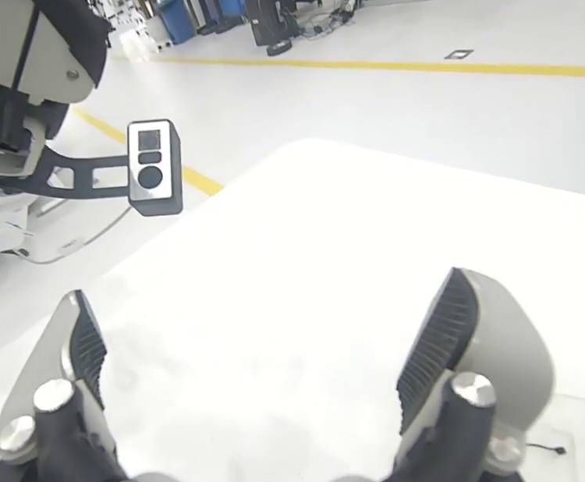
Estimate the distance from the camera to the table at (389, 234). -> The range from the camera to the table at (389, 234) is 40 cm.
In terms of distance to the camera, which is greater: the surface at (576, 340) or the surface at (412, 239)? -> Comparing the surface at (412, 239) and the surface at (576, 340), the more distant object is the surface at (412, 239).
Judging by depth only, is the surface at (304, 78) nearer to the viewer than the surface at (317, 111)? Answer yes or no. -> no
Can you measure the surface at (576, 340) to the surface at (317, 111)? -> Between the surface at (576, 340) and the surface at (317, 111), the distance is 225 cm.
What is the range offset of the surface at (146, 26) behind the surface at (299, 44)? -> The extra depth of the surface at (146, 26) over the surface at (299, 44) is 146 cm.
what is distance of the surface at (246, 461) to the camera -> Along the camera's viewing axis, the surface at (246, 461) is 25 cm out.
